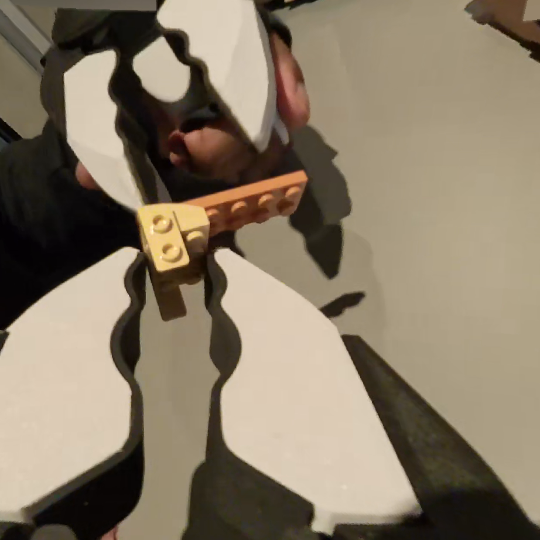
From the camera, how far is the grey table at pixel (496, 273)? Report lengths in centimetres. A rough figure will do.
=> Looks like 18 centimetres.
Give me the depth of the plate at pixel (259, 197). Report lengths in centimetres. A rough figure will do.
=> It's 13 centimetres away.
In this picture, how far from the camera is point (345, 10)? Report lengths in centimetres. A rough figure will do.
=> About 34 centimetres.
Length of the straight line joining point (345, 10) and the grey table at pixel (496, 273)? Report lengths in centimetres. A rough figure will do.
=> That's roughly 24 centimetres.
